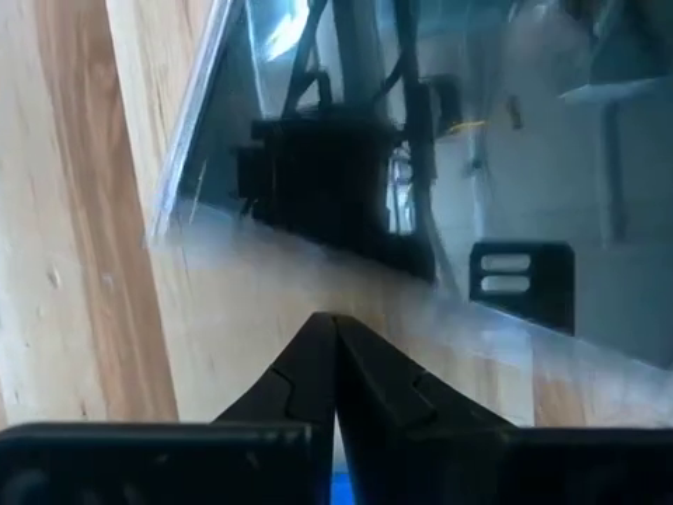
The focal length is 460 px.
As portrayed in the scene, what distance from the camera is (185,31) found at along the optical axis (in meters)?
0.08

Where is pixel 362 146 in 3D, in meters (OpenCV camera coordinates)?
(0.005, -0.020, 0.087)

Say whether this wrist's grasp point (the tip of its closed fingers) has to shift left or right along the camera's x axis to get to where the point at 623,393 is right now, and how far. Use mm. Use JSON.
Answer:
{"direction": "right", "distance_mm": 60}

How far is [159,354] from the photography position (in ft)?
0.29

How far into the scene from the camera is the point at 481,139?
0.293 feet

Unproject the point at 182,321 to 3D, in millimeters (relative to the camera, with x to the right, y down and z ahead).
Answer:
(-31, 14, 89)

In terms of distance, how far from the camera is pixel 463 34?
8.5 cm

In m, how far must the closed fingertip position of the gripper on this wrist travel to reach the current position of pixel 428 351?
0.02

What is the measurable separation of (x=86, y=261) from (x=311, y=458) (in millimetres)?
70

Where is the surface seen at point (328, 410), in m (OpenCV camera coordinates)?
(-0.001, 0.022, 0.063)

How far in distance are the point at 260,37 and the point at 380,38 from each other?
22mm

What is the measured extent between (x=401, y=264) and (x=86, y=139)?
66 millimetres

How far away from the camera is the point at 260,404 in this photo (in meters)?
0.06

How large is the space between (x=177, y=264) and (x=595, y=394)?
0.09 metres

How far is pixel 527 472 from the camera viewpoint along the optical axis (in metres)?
0.04

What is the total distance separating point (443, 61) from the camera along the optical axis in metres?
0.09

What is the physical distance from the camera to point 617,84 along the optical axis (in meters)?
0.09

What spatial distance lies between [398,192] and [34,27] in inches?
2.97

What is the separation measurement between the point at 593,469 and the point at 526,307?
6.2cm

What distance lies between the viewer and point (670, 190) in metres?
0.09

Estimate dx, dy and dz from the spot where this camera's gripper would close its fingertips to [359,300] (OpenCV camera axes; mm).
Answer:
(4, -11, -17)
